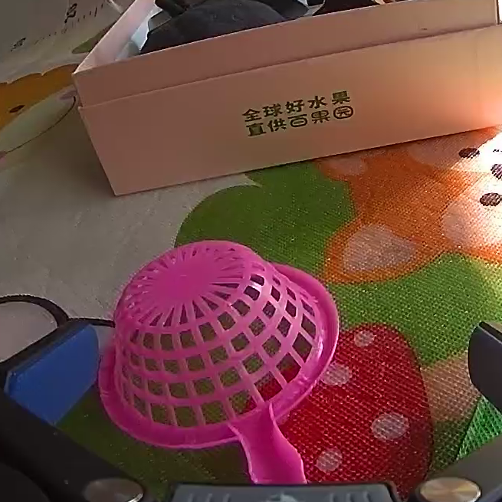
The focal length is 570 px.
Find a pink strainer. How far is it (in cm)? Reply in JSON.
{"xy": [224, 337], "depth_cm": 15.0}
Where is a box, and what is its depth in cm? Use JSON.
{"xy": [416, 67], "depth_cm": 24.0}
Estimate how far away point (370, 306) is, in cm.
18.7
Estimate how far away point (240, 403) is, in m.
0.146
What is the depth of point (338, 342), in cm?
17.6
